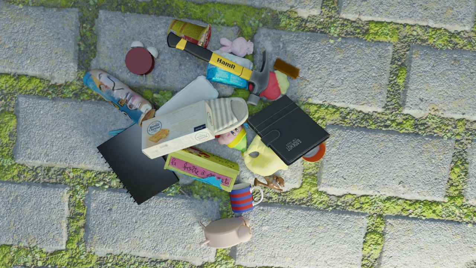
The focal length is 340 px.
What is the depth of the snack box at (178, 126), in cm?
98.4
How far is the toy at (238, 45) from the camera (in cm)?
107.0
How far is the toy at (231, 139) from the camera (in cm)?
109.5
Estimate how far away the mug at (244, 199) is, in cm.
109.8
